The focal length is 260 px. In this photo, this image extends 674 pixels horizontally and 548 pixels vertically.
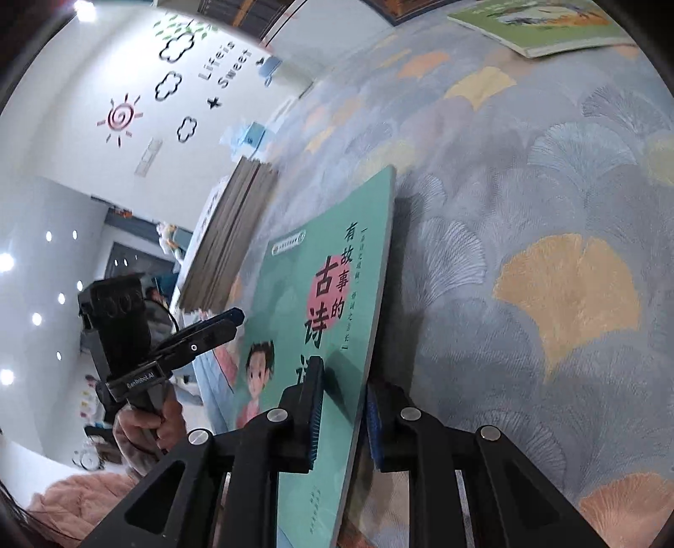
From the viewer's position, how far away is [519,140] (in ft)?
0.258

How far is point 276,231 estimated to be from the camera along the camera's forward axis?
24.2cm

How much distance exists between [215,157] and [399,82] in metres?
1.646

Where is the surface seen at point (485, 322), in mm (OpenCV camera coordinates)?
(49, 8, 79)

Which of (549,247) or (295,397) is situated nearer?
(549,247)

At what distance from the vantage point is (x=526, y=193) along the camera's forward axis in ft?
0.246

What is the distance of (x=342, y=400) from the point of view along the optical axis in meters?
0.112

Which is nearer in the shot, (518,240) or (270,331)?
(518,240)

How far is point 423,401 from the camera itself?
89 millimetres

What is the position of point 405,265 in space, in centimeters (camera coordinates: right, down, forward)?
(2.9, -1.6, 11.5)

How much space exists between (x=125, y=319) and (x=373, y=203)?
26.6cm

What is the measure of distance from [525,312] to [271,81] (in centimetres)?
68.6

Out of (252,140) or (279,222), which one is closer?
(279,222)

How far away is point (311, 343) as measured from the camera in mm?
145

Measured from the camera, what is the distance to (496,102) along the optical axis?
0.294 feet

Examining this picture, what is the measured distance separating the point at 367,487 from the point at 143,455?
29.2cm

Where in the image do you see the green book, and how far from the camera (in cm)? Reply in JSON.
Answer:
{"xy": [319, 304], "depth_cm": 14.9}

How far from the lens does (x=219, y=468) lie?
0.203 feet
